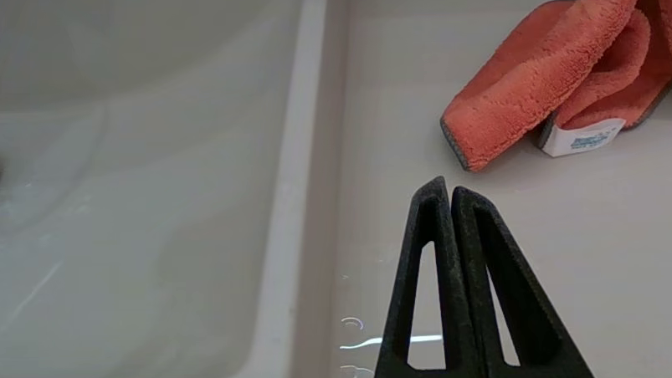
**Question:** Would you say the surface at column 621, row 52 or the surface at column 52, row 225 is farther from the camera? Tell me briefly.
**Answer:** the surface at column 52, row 225

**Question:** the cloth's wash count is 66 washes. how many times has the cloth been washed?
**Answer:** it's been washed 66 times.

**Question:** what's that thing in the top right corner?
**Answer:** a fluffy cloth

**Question:** Which one's further back, the surface at column 223, row 340 or the surface at column 86, row 109? Answer in a sentence.
**Answer:** The surface at column 86, row 109, it's more distant.

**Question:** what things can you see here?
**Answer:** there's a crumpled cloth with a label, a pale basin with a raised edge, a light surface with a bit of water on it, and the black gripper fingers.

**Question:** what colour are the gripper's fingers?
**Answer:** they're black.

